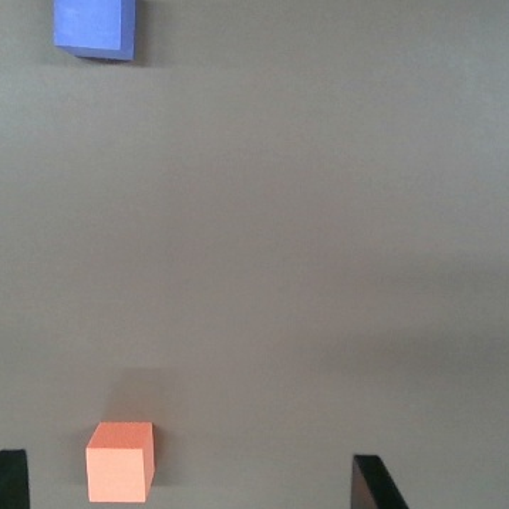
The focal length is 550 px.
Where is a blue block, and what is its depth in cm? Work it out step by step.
Position in the image: (93, 4)
Opposite edges: (54, 16), (134, 16)
Size in the image = 134 - 54 = 80 px
Physical size ≈ 7.0 cm
Distance = focal length · physical size / size in the image = 550 · 7.0 / 80 = 48.1 cm
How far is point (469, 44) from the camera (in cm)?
53.5
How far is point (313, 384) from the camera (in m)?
0.612
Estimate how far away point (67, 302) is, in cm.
59.5
